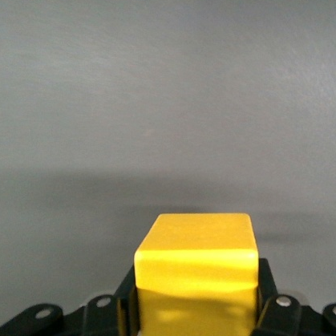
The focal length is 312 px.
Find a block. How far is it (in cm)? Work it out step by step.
Position in the image: (197, 288)
Endpoints: (135, 285), (258, 285)
Apparent size = 258 − 135 = 123 px
True size ≈ 5.0 cm
Depth = focal length × true size ÷ apparent size = 312 × 5.0 ÷ 123 = 12.7 cm
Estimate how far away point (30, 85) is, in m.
0.248
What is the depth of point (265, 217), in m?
0.261
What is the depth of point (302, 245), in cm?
26.4
